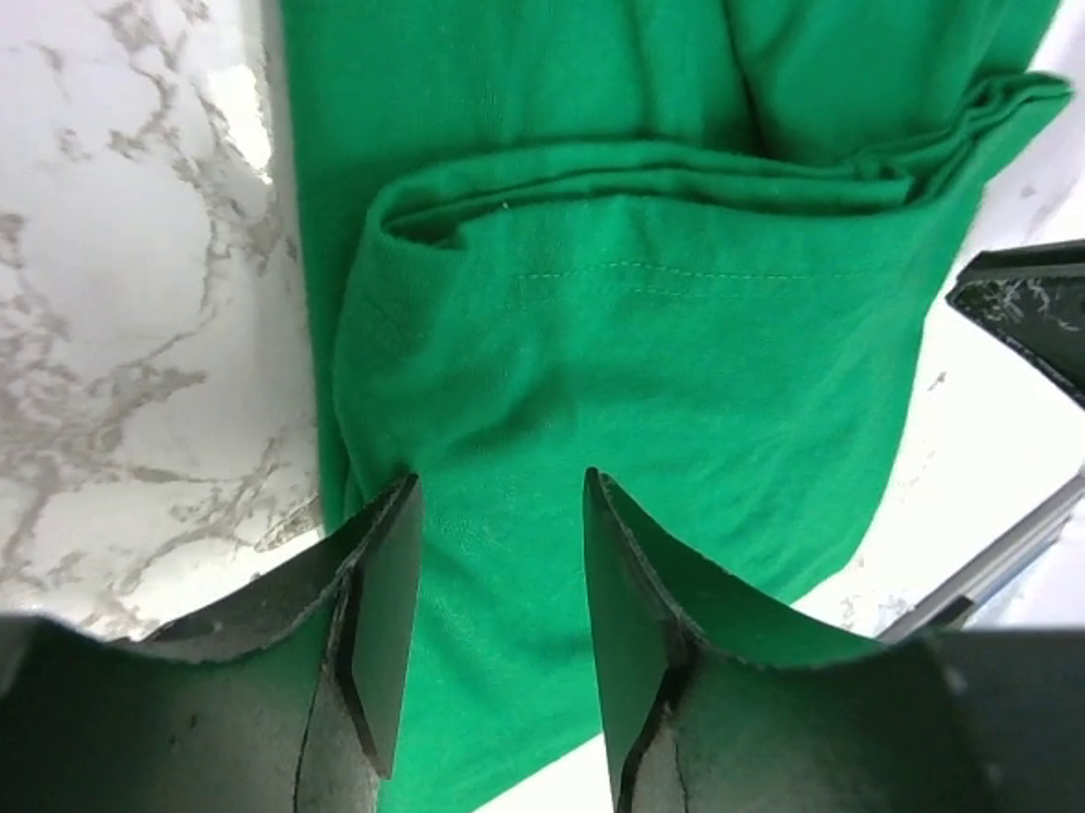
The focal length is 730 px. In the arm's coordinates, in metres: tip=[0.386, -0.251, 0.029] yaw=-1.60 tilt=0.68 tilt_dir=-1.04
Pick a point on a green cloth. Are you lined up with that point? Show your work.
Green cloth: at (669, 190)
Spot straight below the gripper: (468, 464)
Gap right in the picture ≈ 0.048 m
Gap up in the picture ≈ 0.053 m
Picture right, in the arm's axes = (cos(yaw), sin(yaw)) = (cos(-1.60), sin(-1.60)) = (-0.029, -1.000)
Picture up, in the arm's axes = (-sin(yaw), cos(yaw)) = (1.000, -0.029)
Move = gap right × picture right + gap up × picture up = 0.048 × (-0.029, -1.000) + 0.053 × (1.000, -0.029) = (0.052, -0.050) m
New position = tip + move = (0.386, -0.251) + (0.052, -0.050) = (0.438, -0.301) m
Length of the move = √(0.052² + (-0.050)²) = 0.072 m
Lined up (within 0.02 m)? 0.072 ≥ 0.02, so no
